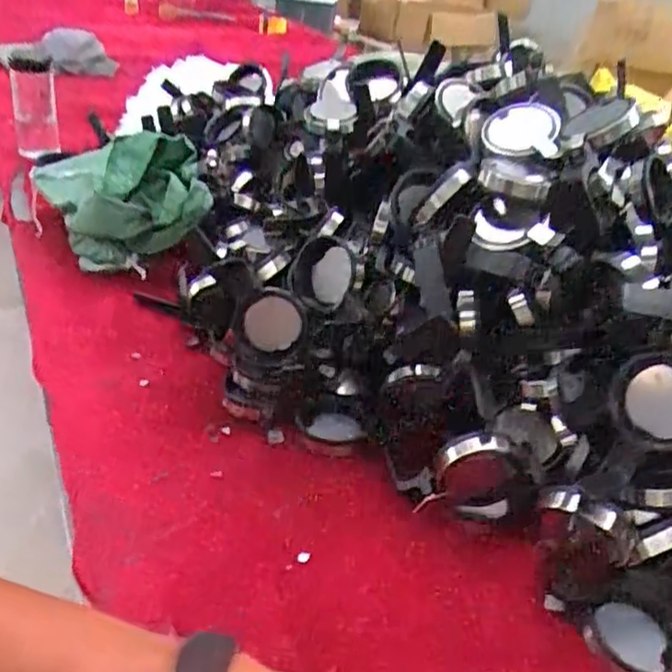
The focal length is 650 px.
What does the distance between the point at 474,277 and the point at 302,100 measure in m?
0.44

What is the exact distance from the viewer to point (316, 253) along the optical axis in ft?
2.07

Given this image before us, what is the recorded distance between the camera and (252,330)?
65.1 centimetres

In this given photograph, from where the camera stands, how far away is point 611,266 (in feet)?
1.64

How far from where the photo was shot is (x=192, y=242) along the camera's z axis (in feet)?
2.50

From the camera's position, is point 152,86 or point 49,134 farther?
point 152,86

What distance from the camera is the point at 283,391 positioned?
61.8cm

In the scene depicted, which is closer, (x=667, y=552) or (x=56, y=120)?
(x=667, y=552)

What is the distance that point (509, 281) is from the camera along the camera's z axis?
1.842 ft

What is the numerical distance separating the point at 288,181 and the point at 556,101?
393mm

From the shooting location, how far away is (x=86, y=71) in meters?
1.39

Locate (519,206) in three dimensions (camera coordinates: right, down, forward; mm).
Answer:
(156, -110, 557)

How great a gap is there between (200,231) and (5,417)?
1304mm

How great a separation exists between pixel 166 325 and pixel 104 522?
0.28 meters

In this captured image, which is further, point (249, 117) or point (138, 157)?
point (249, 117)

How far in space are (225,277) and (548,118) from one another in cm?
33.7

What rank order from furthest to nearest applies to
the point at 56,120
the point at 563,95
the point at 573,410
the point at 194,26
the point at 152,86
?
the point at 194,26, the point at 152,86, the point at 56,120, the point at 563,95, the point at 573,410

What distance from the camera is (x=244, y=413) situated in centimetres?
61.6

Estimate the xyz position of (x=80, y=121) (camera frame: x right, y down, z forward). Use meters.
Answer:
(-0.427, -0.360, 1.094)

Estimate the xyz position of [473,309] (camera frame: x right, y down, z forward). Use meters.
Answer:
(0.124, -0.024, 0.588)

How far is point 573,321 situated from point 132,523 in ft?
1.88

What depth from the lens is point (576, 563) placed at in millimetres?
468

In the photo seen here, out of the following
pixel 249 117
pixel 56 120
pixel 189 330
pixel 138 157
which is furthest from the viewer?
pixel 56 120
